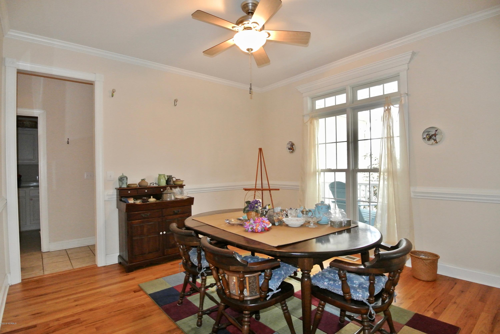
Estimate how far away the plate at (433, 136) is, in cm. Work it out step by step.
Edges: (422, 136), (442, 136)
True span ≈ 23.2 cm
Span in pixels = 442 - 422 = 20 px
Focal length ≈ 250 px
Distance from the camera = focal length * true span / span in pixels = 250 * 23.2 / 20 = 290.0 cm
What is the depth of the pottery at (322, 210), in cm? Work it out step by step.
Edges: (322, 201), (322, 223)
True span ≈ 20.6 cm
Span in pixels = 223 - 201 = 22 px
Distance from the camera = focal length * true span / span in pixels = 250 * 20.6 / 22 = 234.1 cm
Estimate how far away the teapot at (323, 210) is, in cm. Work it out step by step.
Edges: (322, 200), (322, 223)
True span ≈ 20.6 cm
Span in pixels = 223 - 200 = 23 px
Distance from the camera = focal length * true span / span in pixels = 250 * 20.6 / 23 = 223.9 cm
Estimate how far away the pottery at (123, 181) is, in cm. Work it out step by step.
Edges: (122, 172), (122, 187)
True span ≈ 18.7 cm
Span in pixels = 187 - 172 = 15 px
Distance from the camera = focal length * true span / span in pixels = 250 * 18.7 / 15 = 311.7 cm
